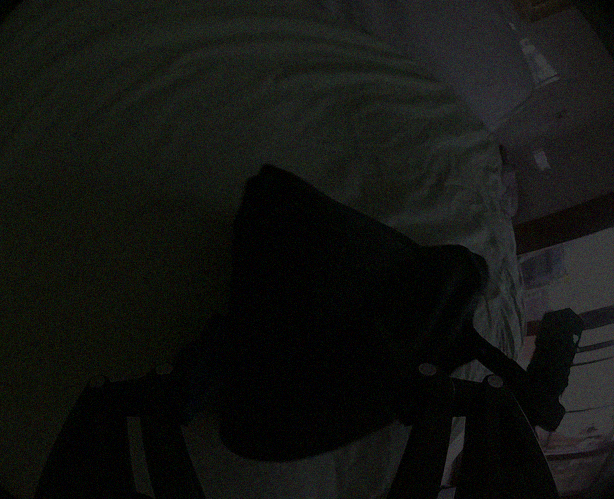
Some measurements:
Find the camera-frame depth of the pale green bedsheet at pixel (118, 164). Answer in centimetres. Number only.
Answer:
11.9
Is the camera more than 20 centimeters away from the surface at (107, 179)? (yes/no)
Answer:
No.
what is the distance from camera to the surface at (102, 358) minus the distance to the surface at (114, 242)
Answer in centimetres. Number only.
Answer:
-2.1
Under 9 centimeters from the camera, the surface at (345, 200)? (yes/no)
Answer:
No.
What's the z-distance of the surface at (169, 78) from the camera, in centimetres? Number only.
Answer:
13.9
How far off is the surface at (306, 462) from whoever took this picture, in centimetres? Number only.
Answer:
14.3
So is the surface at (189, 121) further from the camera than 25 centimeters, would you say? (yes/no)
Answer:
No.
